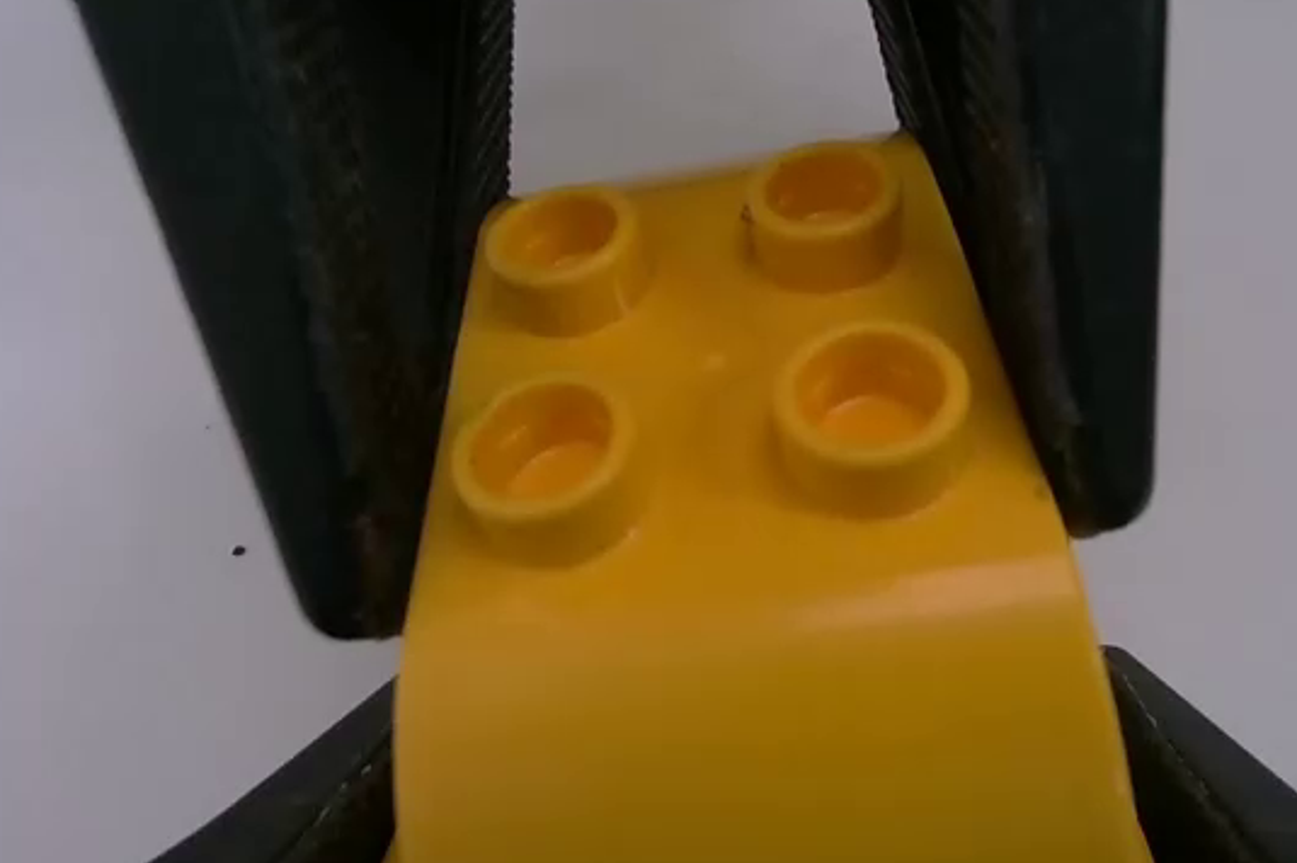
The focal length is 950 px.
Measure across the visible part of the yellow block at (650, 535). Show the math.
Actual size ≈ 3.3 cm
Edges: (425, 535), (1065, 535)
Apparent size = 1065 − 425 = 640 px
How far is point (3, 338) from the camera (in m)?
0.143
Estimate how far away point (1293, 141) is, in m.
0.161
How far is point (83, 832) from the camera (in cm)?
9.9
